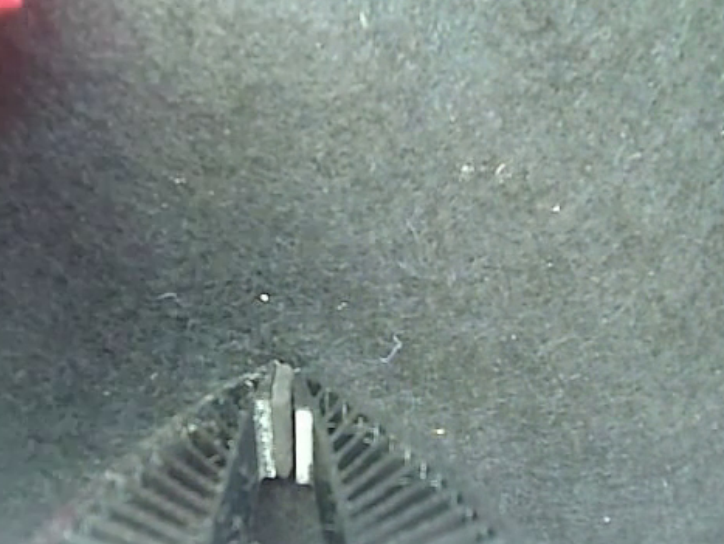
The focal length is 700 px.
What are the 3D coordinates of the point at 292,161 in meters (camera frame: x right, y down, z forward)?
(-0.011, -0.017, 0.105)

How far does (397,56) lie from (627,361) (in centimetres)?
6.1

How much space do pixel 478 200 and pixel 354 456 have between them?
0.043m

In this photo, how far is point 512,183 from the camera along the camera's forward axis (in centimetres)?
10.8

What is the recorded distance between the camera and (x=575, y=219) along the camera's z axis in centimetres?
11.0

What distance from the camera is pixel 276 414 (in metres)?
0.109

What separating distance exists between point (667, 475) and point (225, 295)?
80 millimetres

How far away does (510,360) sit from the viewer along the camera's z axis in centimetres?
11.3

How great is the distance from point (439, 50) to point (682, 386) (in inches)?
2.64

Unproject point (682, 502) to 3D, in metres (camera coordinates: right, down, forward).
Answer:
(0.054, 0.039, 0.120)

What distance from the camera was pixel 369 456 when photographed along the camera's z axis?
98 mm

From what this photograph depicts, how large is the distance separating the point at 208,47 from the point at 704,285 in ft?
0.280

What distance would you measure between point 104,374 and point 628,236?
0.085 metres

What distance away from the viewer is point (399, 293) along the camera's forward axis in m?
0.110

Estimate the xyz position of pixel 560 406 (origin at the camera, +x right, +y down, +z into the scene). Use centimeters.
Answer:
(3.3, 2.2, 11.6)

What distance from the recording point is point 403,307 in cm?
11.1

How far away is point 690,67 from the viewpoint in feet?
0.351

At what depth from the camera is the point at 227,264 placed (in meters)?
0.107
